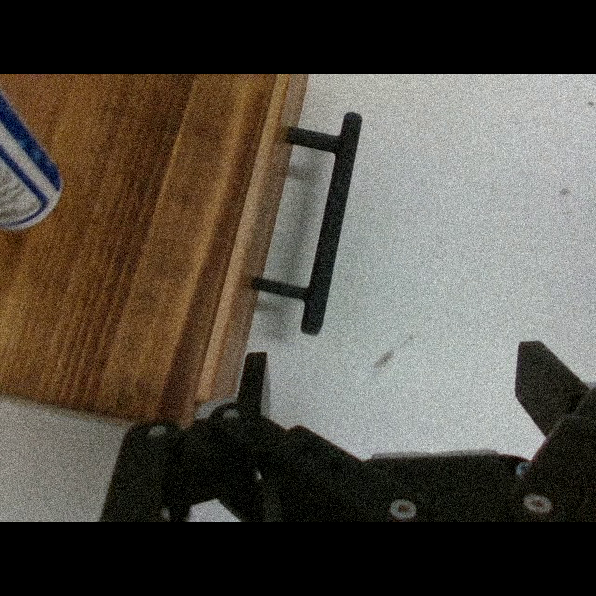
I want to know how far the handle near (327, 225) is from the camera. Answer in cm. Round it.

41

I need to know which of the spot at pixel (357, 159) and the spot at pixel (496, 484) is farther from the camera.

spot at pixel (357, 159)

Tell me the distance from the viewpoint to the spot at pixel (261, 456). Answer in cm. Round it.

12

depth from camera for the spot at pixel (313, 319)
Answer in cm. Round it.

39

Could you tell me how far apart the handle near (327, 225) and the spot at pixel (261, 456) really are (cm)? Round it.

31

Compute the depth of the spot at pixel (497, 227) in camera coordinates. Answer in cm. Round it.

48

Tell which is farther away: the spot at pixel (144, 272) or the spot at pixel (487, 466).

spot at pixel (144, 272)

